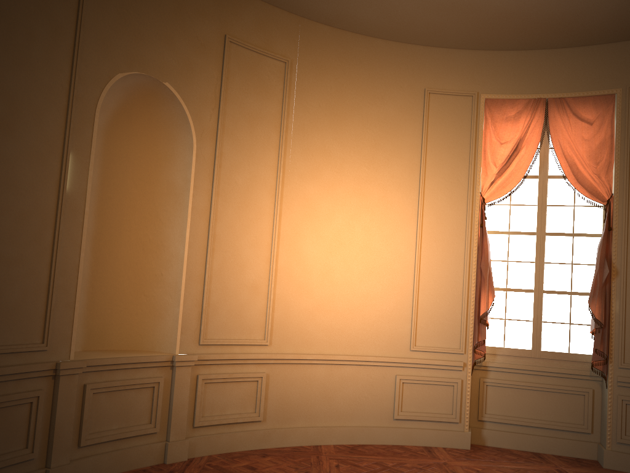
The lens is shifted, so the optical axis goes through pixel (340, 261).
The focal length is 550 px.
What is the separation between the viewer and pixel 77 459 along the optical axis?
3925 mm

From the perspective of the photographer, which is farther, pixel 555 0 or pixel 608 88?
pixel 608 88

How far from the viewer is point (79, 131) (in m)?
3.87

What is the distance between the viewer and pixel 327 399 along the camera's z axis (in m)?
5.48

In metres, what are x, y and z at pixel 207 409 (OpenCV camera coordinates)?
(-1.18, 1.31, 4.84)

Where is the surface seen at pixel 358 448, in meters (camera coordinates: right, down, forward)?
(0.19, 1.84, 5.39)

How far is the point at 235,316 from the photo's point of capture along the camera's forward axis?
5.03 m

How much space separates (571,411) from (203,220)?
13.7 ft

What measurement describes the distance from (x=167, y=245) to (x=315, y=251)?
146 centimetres

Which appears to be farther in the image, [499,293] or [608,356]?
[499,293]

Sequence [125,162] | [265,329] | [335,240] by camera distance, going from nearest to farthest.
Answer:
[125,162] < [265,329] < [335,240]

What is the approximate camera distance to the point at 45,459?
3.71m

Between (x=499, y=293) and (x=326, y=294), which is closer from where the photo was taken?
(x=326, y=294)

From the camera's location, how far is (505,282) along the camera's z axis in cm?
594

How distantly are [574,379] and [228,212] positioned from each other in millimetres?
3904

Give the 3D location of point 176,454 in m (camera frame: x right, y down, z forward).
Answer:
(-1.37, 1.61, 4.55)

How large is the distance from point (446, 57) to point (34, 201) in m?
4.37

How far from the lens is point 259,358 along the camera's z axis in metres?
5.12

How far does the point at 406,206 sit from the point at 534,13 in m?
2.19

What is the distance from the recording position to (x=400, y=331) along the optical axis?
5.72 meters

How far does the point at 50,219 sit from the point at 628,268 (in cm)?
508

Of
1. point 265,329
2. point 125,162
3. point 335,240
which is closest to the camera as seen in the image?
point 125,162

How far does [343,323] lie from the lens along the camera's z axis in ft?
18.3
